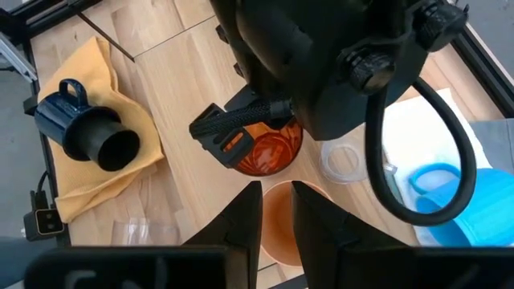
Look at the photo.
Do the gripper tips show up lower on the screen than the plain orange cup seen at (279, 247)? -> Nope.
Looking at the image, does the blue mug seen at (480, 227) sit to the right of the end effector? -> yep
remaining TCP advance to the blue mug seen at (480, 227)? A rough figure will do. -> Close to 5 in.
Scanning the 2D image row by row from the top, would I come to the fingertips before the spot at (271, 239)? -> Yep.
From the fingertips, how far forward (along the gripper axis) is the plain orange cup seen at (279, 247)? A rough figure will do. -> 4 in in the pointing direction.
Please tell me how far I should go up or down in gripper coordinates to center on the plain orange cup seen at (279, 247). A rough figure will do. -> Shift 4 in down.
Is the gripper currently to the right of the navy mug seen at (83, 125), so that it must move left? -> yep
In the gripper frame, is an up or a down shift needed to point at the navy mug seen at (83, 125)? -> It's down.
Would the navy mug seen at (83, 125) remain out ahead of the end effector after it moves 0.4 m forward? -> nope
